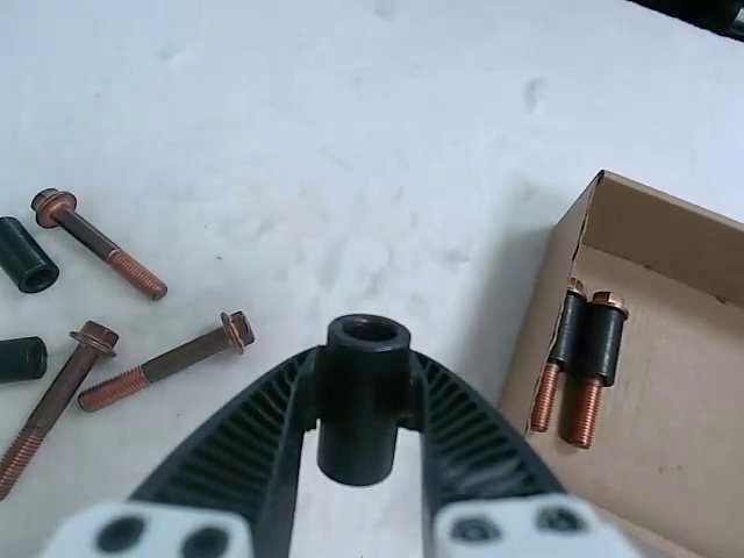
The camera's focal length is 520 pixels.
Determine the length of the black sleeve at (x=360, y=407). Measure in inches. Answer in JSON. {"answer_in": 1.6}
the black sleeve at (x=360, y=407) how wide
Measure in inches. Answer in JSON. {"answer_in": 0.8}
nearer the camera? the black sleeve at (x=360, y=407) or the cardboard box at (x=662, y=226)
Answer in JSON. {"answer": "black sleeve"}
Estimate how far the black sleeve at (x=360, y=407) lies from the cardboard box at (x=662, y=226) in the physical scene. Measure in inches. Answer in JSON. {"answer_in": 8.6}
